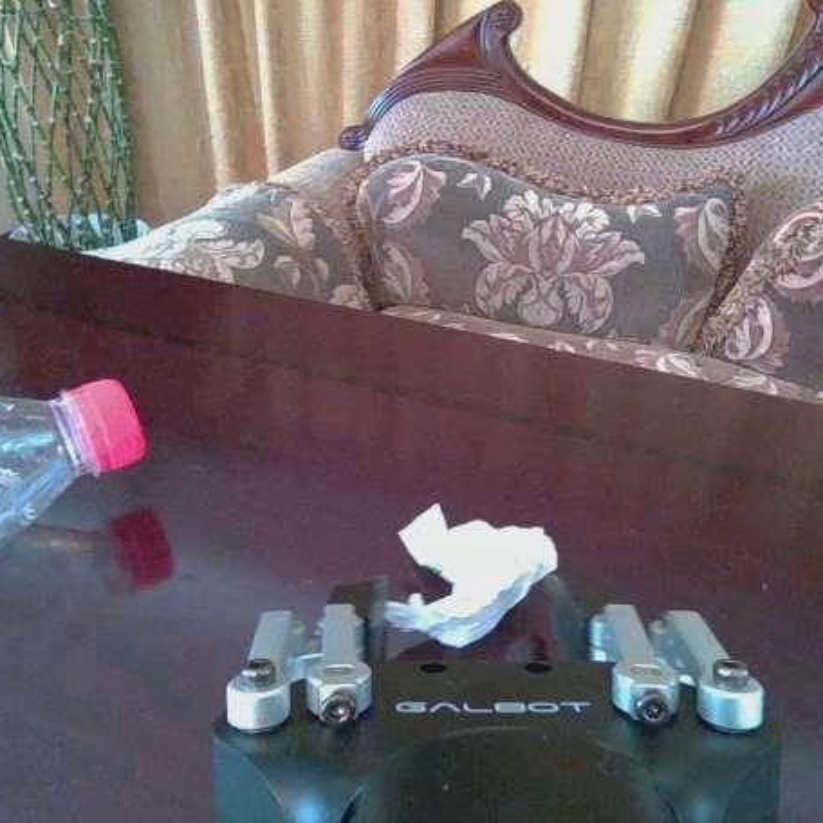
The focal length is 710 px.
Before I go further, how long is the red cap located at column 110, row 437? roughly 3.2 cm
